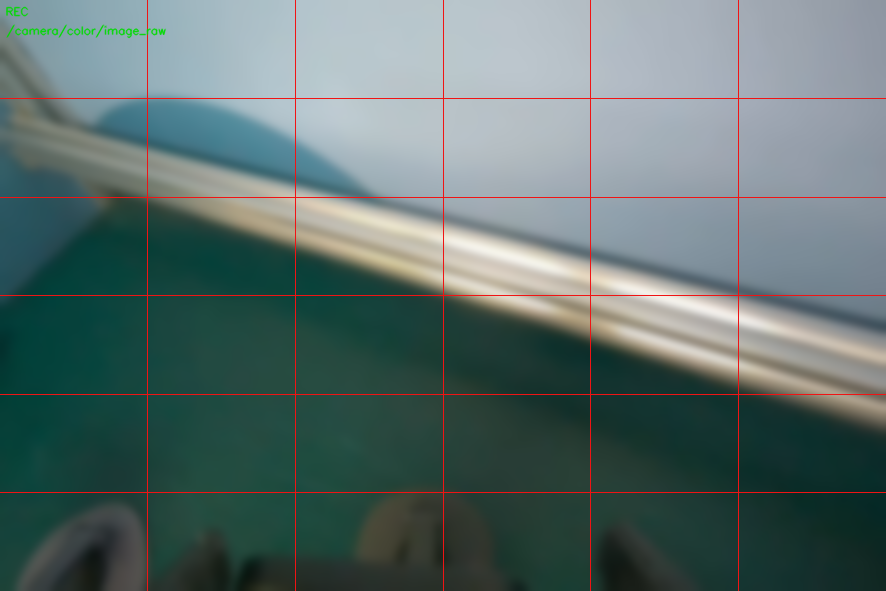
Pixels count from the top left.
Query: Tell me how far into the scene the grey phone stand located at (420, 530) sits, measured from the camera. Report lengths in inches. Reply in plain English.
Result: The grey phone stand located at (420, 530) sits about 9.1 inches away.
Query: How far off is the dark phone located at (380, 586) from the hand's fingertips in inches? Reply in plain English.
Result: 0.4 inches from the fingertips.
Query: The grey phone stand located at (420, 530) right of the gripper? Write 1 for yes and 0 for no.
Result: 1
